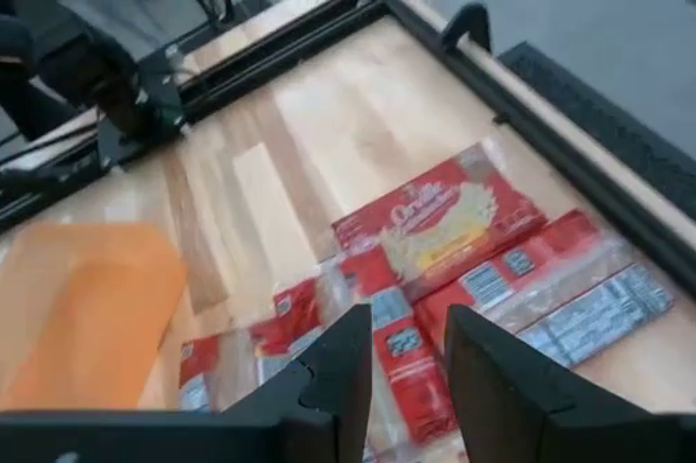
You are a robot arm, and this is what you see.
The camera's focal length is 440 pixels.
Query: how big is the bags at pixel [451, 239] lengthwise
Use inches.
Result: Around 6.1 in.
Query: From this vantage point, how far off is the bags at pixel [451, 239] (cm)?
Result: Around 37.1 cm.
